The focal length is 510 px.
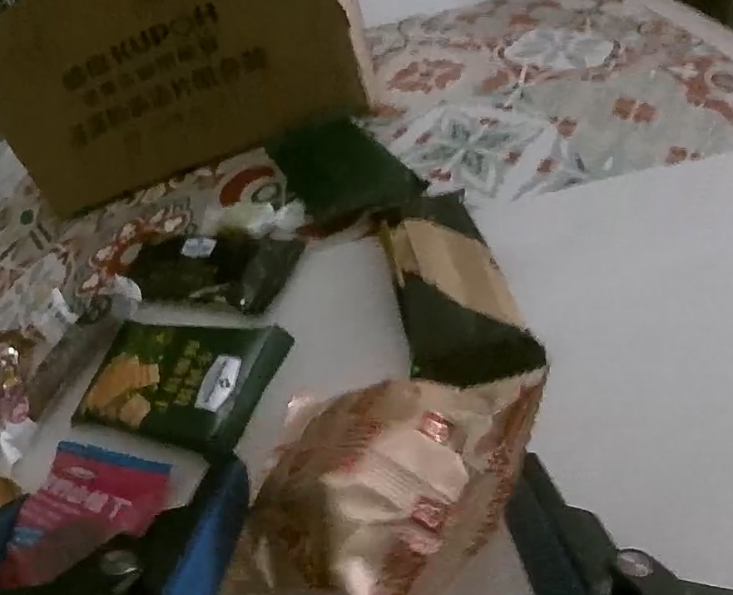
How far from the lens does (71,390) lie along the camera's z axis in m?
0.197

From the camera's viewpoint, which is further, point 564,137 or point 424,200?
point 564,137

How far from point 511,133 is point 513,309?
0.118 m

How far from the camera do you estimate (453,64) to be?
30.4 cm

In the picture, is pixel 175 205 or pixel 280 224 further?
pixel 175 205

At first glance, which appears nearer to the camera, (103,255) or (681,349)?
(681,349)

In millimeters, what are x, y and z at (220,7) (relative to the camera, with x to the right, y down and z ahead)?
(-74, -147, 222)

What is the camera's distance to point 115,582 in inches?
2.71

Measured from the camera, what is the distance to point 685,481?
4.26 inches

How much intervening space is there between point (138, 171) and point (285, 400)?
8.14 inches

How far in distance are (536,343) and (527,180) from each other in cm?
9.0

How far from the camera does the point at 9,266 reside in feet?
1.021

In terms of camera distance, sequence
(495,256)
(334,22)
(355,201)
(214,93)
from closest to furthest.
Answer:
(495,256)
(355,201)
(334,22)
(214,93)

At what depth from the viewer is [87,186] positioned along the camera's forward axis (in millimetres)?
296

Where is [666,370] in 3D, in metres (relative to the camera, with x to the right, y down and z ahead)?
(0.088, 0.021, 0.131)

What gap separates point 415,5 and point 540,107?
25.6cm

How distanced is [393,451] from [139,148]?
264mm

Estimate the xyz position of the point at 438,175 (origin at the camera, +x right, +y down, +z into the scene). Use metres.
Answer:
(0.032, -0.055, 0.223)

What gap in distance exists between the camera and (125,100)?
0.255 m

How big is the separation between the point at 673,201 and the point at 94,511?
0.772 ft

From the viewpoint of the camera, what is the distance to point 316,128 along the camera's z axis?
0.264 meters

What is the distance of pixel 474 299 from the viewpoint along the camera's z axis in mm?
154

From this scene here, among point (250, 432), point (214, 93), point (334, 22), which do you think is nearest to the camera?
point (250, 432)
